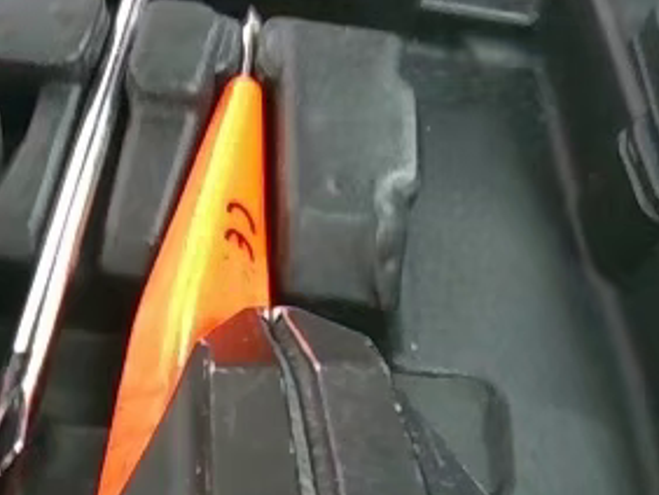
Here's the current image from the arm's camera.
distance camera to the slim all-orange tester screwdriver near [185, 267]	10.4 centimeters.
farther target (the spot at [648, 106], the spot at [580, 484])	The spot at [648, 106].
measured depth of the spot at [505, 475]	12.6 centimeters.
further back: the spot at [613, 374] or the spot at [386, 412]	The spot at [613, 374].
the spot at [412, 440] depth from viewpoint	7.0 centimeters.
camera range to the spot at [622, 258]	14.6 centimeters.
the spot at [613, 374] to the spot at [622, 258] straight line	1.8 centimeters.
